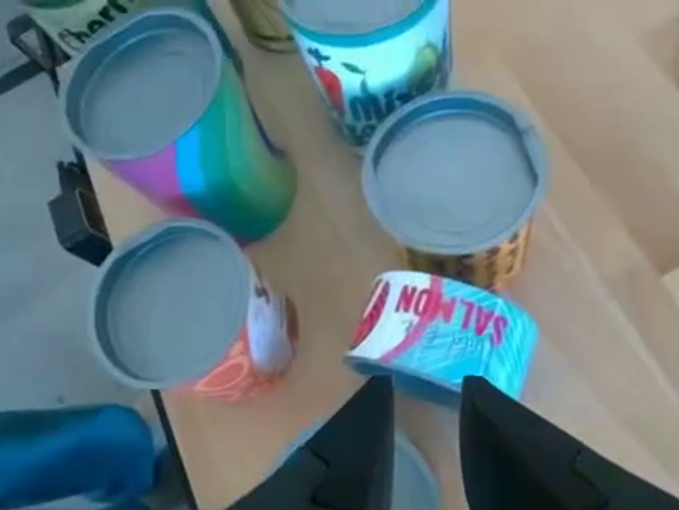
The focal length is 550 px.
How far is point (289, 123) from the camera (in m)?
0.281
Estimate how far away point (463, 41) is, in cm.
45.0
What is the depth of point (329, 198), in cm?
26.7
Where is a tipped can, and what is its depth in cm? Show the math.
Position in the image: (443, 338)
Opposite edges: (364, 314), (528, 368)
Apparent size = sqrt((528 - 364)**2 + (368 - 314)**2) = 173 px
True size ~ 6.0 cm
Distance from the camera = focal length * true size / apparent size = 550 * 6.0 / 173 = 19.1 cm
